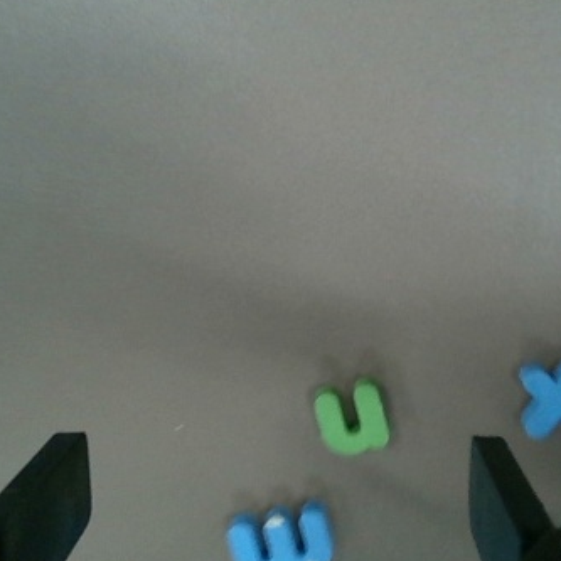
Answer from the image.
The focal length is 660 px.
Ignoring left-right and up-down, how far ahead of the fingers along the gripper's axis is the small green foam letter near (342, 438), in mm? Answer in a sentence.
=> Along where the gripper points, the separation between its tips and the small green foam letter near (342, 438) is 65 mm.
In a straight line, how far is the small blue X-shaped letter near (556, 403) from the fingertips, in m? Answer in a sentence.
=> The gap from the gripper tips to the small blue X-shaped letter near (556, 403) is around 0.108 m.
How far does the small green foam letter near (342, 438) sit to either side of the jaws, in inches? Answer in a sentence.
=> The sideways correction needed to align the end effector with the small green foam letter near (342, 438) is 0.7 in to the right.
